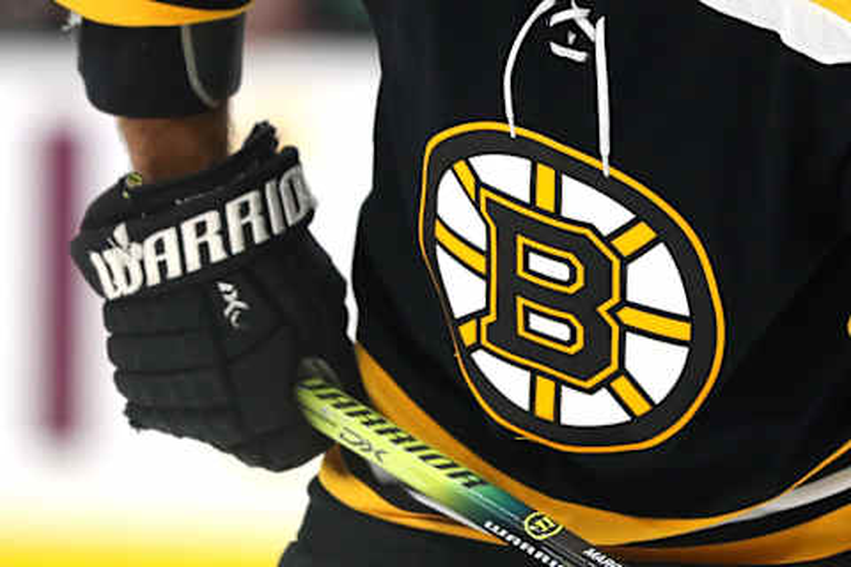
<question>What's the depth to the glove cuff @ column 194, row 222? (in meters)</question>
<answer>2.20 m, roughly.</answer>
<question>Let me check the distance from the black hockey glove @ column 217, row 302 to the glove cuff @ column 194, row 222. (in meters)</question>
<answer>It's about 0.07 m.</answer>
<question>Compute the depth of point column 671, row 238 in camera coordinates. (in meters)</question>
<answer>1.93 m.</answer>
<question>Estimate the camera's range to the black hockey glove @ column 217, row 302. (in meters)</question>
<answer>The depth is 2.21 m.</answer>
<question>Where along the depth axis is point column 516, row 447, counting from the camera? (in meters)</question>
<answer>It's roughly 2.11 m from the lens.</answer>
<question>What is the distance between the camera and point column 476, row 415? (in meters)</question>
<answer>About 2.14 m from the camera.</answer>
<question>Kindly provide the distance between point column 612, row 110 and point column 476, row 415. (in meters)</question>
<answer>It's about 0.32 m.</answer>
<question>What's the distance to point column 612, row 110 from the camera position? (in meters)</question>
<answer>The camera is 1.93 m from point column 612, row 110.</answer>
